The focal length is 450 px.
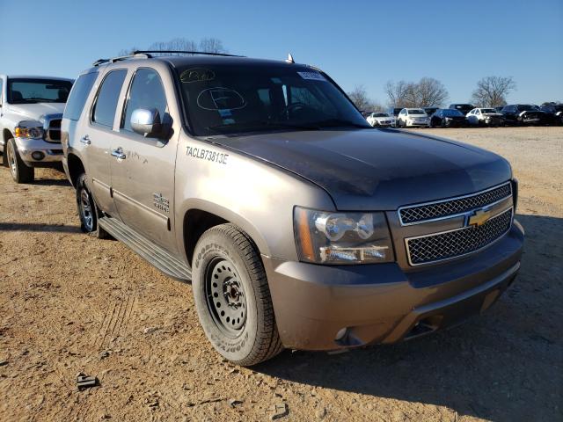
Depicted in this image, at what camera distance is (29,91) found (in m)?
9.13

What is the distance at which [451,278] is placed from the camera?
2.30m

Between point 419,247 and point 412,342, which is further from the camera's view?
point 412,342

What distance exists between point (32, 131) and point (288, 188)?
7483 mm

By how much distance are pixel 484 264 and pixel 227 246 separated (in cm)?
142

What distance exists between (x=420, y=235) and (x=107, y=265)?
331 cm

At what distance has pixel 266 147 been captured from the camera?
2.69 meters

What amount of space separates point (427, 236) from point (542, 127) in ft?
114

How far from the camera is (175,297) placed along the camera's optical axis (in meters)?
3.74

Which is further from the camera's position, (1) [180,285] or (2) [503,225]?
(1) [180,285]

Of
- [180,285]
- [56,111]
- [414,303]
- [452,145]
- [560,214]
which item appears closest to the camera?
[414,303]

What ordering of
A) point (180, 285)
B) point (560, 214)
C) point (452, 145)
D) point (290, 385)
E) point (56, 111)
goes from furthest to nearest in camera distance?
point (56, 111), point (560, 214), point (180, 285), point (452, 145), point (290, 385)

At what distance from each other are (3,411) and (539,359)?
307 centimetres

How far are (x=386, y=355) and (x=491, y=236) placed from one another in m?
0.98

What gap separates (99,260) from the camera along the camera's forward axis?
4590 millimetres

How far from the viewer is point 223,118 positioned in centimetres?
319

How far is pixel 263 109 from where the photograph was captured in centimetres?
339

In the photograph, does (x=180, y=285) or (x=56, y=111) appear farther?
(x=56, y=111)

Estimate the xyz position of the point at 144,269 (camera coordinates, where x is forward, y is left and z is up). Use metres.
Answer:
(4.38, 1.33, -0.57)

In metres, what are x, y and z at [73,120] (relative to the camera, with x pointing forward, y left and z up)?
(5.10, 2.35, 1.03)

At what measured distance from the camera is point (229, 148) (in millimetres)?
2686

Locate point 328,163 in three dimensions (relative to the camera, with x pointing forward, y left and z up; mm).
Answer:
(2420, -252, 252)

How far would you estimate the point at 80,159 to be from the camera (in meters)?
4.89
